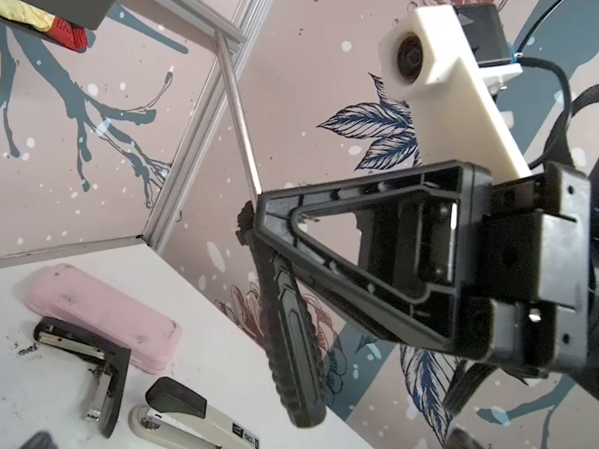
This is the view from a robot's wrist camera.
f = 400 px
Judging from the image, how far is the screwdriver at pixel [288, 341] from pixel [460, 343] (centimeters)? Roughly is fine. Approx. 6 centimeters.
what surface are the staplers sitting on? A white tabletop
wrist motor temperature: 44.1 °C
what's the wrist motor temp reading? The wrist motor temperature reads 44.1 °C.
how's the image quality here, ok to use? Usable, a bit soft and grainy
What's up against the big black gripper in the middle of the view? A tool with a long thin metal shaft and a black ribbed handle, which looks like a screwdriver.
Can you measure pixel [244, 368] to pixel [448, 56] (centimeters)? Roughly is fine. Approx. 55 centimeters.
